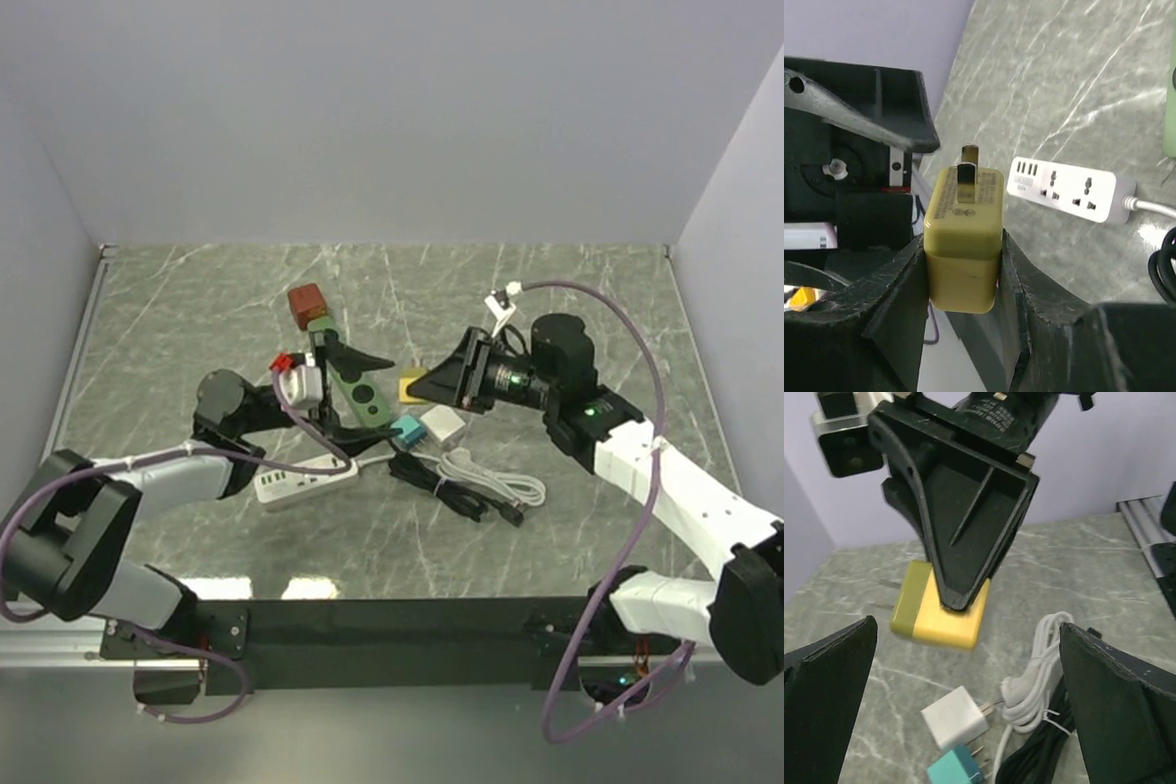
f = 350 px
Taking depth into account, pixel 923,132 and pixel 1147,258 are 0.26 metres apart.
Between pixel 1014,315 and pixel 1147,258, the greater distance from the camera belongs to pixel 1147,258.
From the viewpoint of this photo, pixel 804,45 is 0.61 metres away.
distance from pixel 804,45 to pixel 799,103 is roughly 0.54 metres
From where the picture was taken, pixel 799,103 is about 0.17 metres away.
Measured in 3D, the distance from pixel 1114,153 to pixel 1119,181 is 0.05 metres.
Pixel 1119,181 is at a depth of 0.32 metres.
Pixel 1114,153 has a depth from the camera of 0.36 metres.
